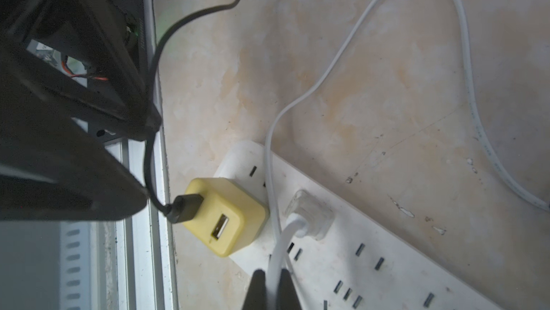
After a 90-degree counterclockwise rotation of the image, is the yellow USB adapter seen at (225, 216) positioned above or below the white plug seen at (310, 213)? Format: JSON

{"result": "below"}

Which way would a fan aimed from the white plug seen at (310, 213) at the yellow USB adapter seen at (225, 216) push the air, left or right as seen by the camera? Format: JSON

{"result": "left"}

